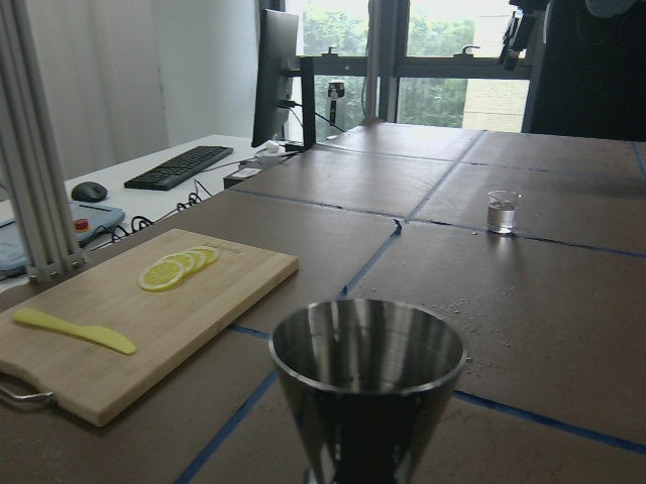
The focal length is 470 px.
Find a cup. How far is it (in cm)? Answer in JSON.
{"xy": [503, 201], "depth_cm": 85.3}
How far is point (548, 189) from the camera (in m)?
0.99
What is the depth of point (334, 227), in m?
0.83
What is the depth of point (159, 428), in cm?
41.2
